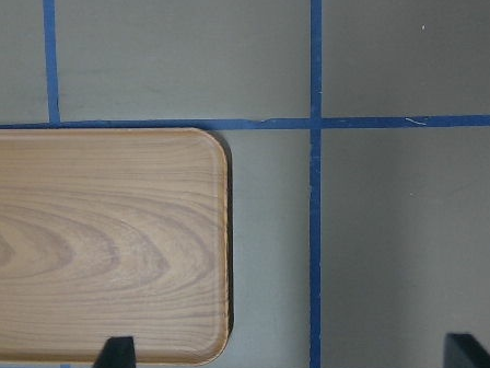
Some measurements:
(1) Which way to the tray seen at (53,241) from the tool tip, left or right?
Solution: Left
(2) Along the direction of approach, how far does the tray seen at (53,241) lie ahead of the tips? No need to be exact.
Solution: 0.32 metres
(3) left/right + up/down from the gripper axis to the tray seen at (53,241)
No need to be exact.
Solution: 0.20 metres to the left / 0.05 metres down
